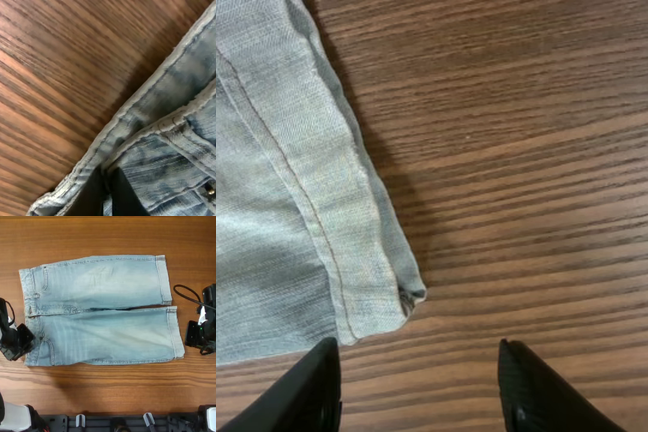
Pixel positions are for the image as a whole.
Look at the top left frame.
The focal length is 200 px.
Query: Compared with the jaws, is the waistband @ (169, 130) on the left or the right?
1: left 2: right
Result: 2: right
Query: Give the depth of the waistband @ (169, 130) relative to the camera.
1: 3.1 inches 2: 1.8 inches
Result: 1: 3.1 inches
